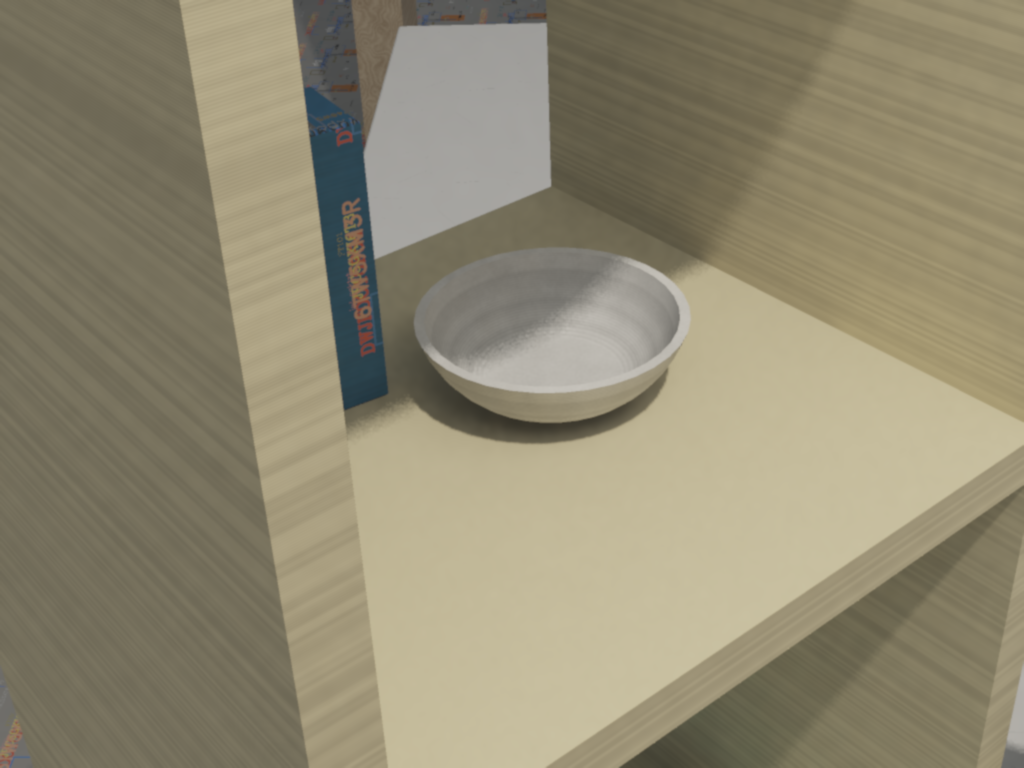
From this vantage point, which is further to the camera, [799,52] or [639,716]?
[799,52]

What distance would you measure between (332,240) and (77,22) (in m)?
0.19

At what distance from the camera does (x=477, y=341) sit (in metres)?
0.45

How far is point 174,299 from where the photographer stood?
0.762ft

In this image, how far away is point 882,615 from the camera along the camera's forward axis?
501 millimetres

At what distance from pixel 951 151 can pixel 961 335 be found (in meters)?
0.06

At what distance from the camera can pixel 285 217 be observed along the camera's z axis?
0.21 meters

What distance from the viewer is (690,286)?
0.49 meters

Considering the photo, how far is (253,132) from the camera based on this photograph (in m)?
0.20

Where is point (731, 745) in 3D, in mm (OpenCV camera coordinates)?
(90, 148, 606)

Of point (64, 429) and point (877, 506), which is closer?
point (64, 429)

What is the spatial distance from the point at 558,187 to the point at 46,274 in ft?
0.97

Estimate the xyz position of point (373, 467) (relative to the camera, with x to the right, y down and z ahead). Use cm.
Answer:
(-3.9, 2.3, 41.4)

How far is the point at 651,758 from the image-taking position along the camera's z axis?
66.2cm

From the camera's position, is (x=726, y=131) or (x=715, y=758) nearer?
(x=726, y=131)

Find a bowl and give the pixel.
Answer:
(552, 331)

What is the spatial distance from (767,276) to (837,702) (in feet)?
0.54

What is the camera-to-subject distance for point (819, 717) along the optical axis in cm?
55.1
